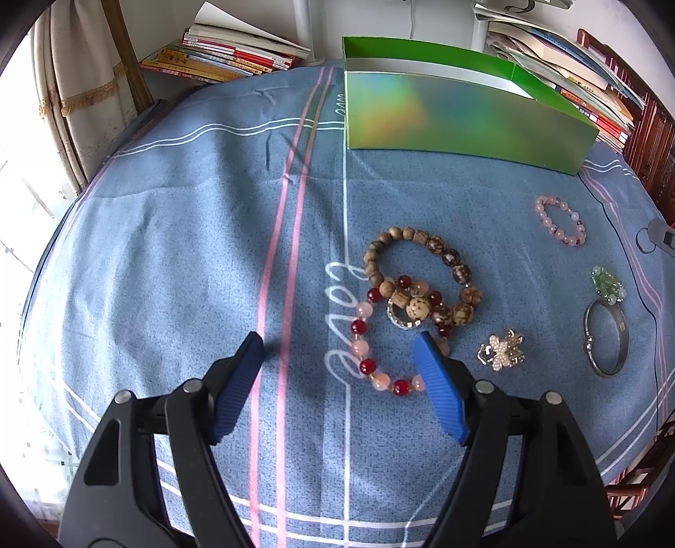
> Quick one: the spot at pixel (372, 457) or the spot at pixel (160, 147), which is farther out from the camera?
the spot at pixel (160, 147)
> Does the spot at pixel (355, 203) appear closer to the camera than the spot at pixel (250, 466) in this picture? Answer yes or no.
no
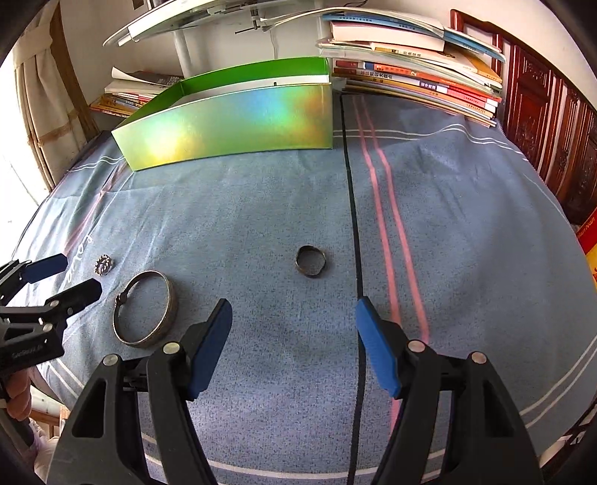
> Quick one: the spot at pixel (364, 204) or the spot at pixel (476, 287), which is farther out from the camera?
the spot at pixel (364, 204)
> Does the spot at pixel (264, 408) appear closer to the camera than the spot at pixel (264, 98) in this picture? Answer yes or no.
yes
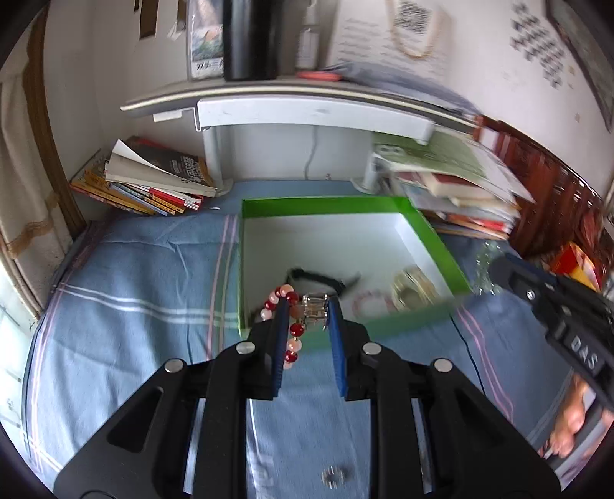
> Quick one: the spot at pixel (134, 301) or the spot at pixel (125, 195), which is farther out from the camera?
the spot at pixel (125, 195)
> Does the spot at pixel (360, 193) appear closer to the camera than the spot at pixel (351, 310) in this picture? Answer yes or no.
no
